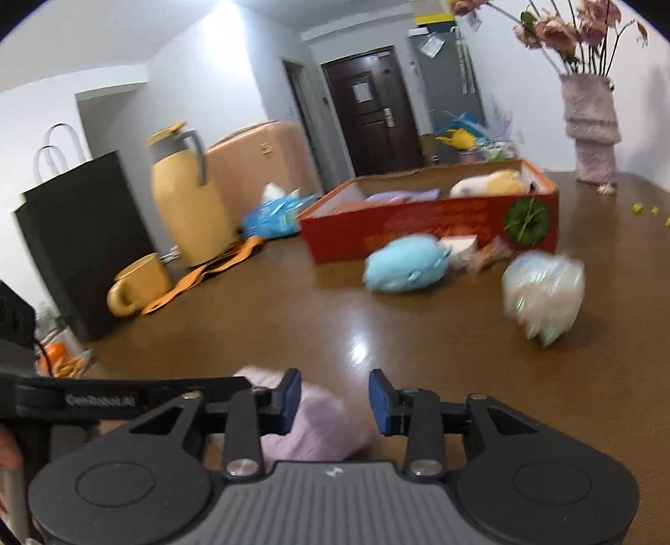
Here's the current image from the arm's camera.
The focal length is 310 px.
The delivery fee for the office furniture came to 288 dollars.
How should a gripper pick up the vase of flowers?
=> Grip the body of the vase gently and keep it upright so the flowers aren't crushed.
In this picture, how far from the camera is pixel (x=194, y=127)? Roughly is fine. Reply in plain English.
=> Pixel (x=194, y=127) appears at a camera distance of 9 feet.
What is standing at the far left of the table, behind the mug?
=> A black paper gift bag
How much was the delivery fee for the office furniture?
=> 288 dollars
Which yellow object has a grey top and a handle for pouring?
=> A jug or thermal carafe
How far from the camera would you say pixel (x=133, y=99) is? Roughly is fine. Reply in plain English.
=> Pixel (x=133, y=99) appears at a camera distance of 8 feet.
